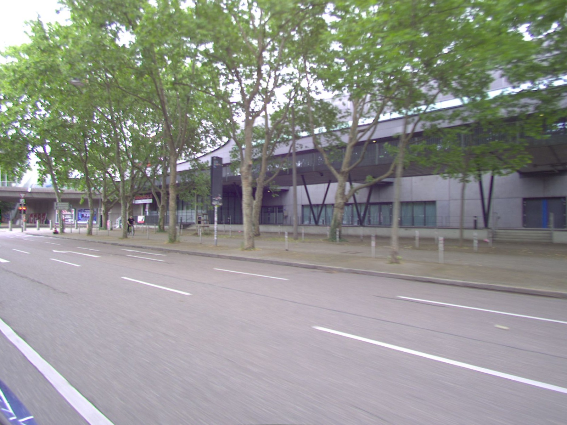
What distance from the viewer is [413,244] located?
1952 cm

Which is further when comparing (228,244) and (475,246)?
(228,244)

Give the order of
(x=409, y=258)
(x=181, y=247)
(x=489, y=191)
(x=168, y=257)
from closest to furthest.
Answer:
(x=409, y=258)
(x=168, y=257)
(x=181, y=247)
(x=489, y=191)

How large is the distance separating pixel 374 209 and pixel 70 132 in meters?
30.7

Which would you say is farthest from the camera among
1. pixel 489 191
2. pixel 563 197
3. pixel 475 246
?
pixel 563 197

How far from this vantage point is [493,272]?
10260 millimetres

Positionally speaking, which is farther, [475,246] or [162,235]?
[162,235]

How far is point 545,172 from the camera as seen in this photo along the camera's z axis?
1183 inches

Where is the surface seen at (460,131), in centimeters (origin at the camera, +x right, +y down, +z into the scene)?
(772, -343, 1552)

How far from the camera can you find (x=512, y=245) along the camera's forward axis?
18.4 meters

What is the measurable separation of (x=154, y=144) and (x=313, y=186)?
20084 millimetres

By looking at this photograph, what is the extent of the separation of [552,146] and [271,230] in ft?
73.2

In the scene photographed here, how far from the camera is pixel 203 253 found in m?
16.7

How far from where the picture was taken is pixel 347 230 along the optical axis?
93.8 ft

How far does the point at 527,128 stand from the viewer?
15148 millimetres

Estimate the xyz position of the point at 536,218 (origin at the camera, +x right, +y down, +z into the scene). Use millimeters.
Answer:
(21614, 516, 30605)

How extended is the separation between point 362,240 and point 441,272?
12351 mm

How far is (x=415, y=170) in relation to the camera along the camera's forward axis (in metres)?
29.9

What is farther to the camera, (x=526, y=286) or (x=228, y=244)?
(x=228, y=244)

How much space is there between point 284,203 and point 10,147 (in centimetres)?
3120

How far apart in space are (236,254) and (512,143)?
46.9 feet

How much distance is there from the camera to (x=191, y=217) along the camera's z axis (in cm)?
4671

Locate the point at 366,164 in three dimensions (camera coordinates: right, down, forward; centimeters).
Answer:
(650, -360, 2762)
